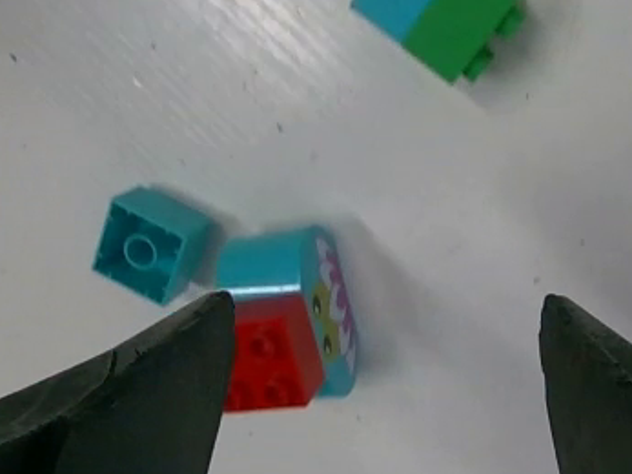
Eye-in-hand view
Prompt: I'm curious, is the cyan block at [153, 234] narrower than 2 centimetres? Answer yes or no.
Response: No

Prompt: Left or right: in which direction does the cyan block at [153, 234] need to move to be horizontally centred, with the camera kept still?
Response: Right

